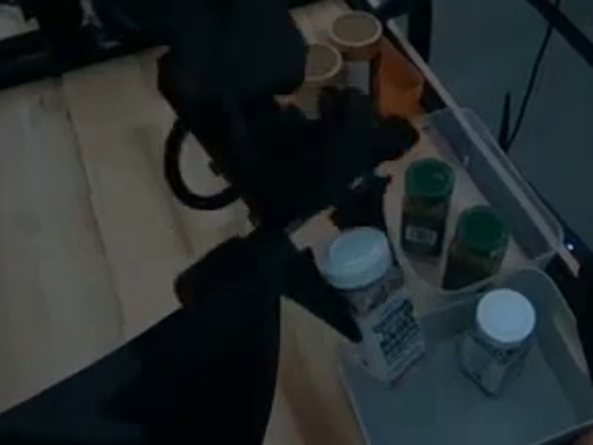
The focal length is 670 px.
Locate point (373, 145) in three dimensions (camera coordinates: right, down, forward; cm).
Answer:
(5.1, -5.0, 43.3)

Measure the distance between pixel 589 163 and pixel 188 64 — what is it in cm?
164.2

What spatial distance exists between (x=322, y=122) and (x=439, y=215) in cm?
25.5

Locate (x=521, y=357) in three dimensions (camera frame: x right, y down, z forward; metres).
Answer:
(0.187, 0.112, 0.546)

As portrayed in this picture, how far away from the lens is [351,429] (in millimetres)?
586

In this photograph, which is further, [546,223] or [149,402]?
[546,223]

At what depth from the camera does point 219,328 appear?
0.271 ft

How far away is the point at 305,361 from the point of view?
2.049 ft

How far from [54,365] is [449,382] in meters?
0.35

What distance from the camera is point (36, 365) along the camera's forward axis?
0.65 m

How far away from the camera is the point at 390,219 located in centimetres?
70.3

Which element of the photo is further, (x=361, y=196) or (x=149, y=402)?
(x=361, y=196)

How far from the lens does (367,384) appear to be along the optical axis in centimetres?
60.1

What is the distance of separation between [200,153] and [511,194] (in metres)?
0.35

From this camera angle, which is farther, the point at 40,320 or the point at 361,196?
the point at 40,320

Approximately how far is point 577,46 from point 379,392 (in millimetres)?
1768

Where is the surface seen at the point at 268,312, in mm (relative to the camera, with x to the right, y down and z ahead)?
(-4, 13, 98)

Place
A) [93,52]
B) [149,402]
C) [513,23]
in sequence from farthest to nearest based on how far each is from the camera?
[513,23]
[93,52]
[149,402]

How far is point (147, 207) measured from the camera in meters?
0.74

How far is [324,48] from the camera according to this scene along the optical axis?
70.2cm

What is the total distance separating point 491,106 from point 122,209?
141.3 centimetres

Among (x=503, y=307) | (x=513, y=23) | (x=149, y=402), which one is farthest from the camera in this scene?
(x=513, y=23)

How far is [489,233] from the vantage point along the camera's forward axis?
0.56m
